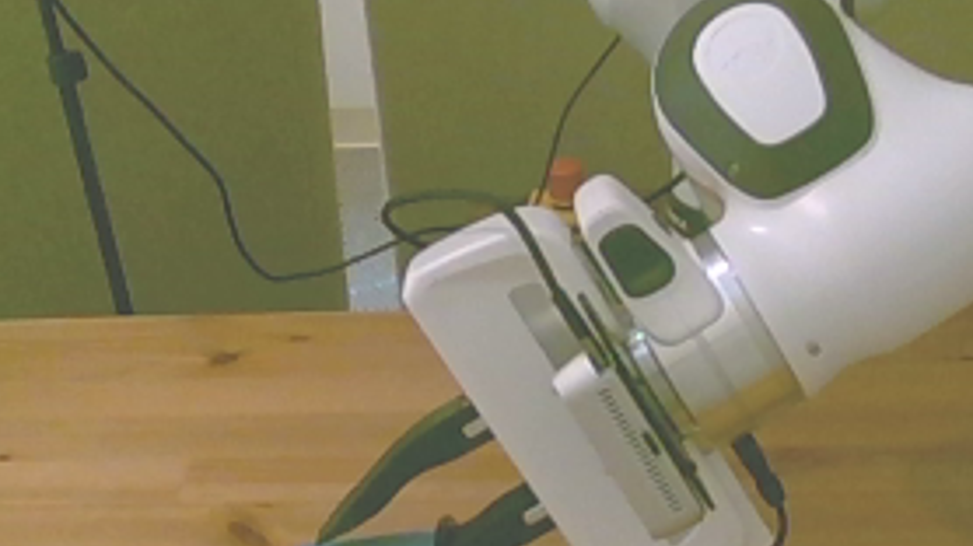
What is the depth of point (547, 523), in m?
0.627
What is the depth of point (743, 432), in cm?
59.6
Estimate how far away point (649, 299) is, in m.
0.569
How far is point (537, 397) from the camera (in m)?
0.599
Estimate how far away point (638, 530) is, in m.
0.621
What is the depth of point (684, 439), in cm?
60.7
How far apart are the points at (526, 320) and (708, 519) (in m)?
0.124
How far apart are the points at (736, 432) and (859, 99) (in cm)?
14.7
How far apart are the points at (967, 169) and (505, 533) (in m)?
0.252
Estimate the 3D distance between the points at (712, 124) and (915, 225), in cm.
9.5
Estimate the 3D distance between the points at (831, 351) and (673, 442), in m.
0.080
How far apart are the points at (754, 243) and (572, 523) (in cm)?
14.8
